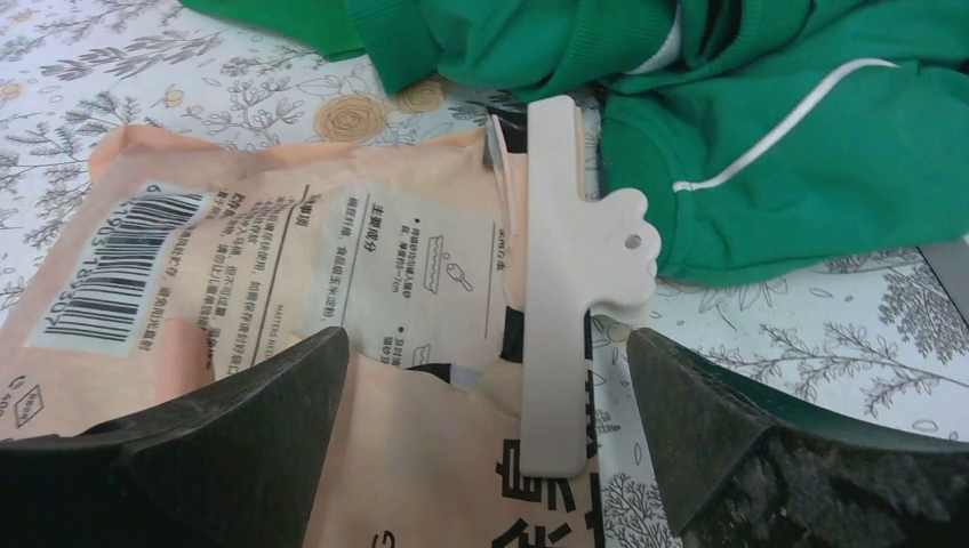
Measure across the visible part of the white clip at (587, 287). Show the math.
True span ~ 4.2 cm
Edges: (526, 286), (654, 289)
Span in the image = sqrt((654 - 526)**2 + (289 - 286)**2) = 128 px
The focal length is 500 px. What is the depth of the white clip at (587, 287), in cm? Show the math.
Distance from the camera = focal length * true span / span in the image = 500 * 4.2 / 128 = 16.4 cm
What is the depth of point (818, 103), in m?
0.176
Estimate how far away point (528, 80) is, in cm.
23.1
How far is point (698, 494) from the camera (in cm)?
10.1
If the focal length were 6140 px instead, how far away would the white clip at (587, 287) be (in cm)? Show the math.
Distance from the camera = focal length * true span / span in the image = 6140 * 4.2 / 128 = 201.5 cm
